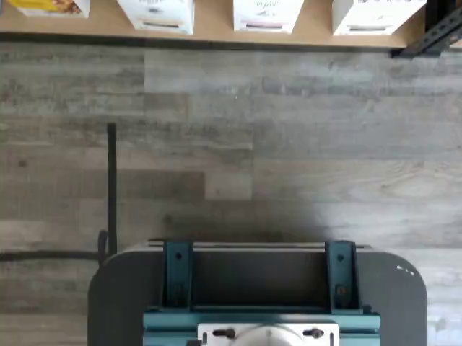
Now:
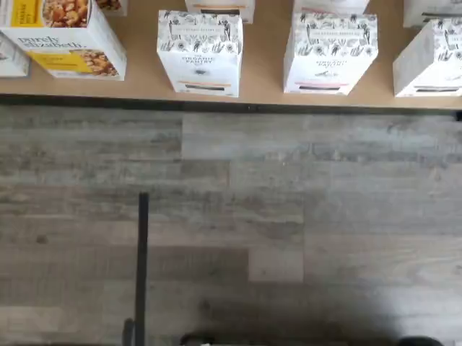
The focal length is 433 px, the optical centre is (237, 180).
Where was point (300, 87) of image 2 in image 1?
[247, 25]
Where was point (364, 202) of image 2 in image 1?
[306, 131]
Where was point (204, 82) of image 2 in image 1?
[159, 20]
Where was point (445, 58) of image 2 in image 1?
[364, 0]
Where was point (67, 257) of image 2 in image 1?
[46, 179]
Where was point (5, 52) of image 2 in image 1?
out of view
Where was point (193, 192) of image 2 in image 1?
[155, 122]
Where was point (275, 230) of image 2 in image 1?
[228, 155]
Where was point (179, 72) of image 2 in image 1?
[135, 10]
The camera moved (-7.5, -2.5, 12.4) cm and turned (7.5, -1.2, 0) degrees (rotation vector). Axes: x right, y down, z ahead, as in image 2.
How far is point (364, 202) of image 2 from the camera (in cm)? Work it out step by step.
Same point in image 1: (306, 131)
Lens distortion: small
With the camera's turn undone = (306, 131) rotated by (-7.5, 1.2, 0) degrees = (315, 188)
Disparity in x = 315 − 364 = -49 px
Pixels from centre = 315 − 237 = 78 px
Depth = (focal length × move right − pixels from centre × move ahead) / disparity = (433 × (-7.5) − 78 × 12.4) / (-49) = (-3247.5 − 967.2) / (-49) = -4214.7 / (-49) = 86.0 cm
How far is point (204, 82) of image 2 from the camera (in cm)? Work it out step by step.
Same point in image 1: (159, 20)
Lens distortion: small
With the camera's turn undone = (159, 20) rotated by (-7.5, 1.2, 0) degrees = (171, 82)
Disparity in x = 171 − 204 = -33 px
Pixels from centre = 171 − 237 = -66 px
Depth = (focal length × move right − pixels from centre × move ahead) / disparity = (433 × (-7.5) − (-66) × 12.4) / (-33) = (-3247.5 − (-818.4)) / (-33) = -2429.1 / (-33) = 73.6 cm
